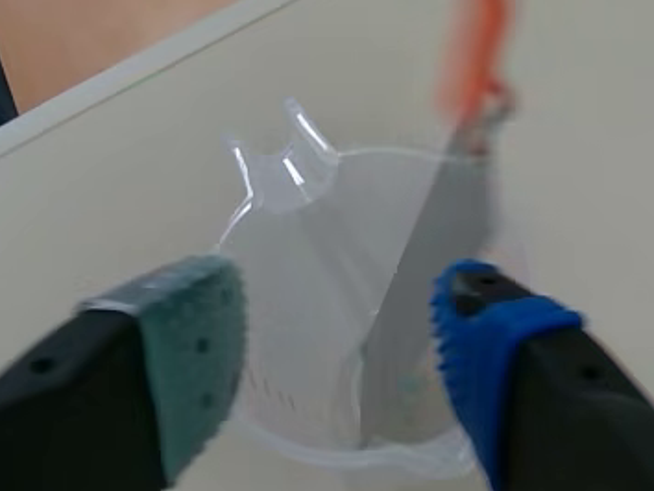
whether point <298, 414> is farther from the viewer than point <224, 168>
no
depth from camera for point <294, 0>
36.2 cm
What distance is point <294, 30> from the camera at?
35.4 cm
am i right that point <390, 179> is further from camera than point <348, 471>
no
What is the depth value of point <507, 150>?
29.9 cm
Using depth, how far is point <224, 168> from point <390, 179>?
12.6 cm
